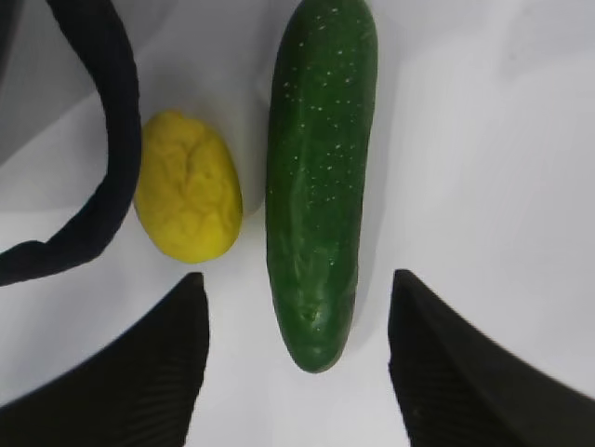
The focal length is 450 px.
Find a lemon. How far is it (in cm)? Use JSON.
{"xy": [187, 196], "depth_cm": 23.2}
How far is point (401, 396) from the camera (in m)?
0.107
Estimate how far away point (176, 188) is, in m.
0.232
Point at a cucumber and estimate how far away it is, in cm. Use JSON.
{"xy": [323, 93], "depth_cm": 20.7}
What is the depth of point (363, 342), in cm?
27.7
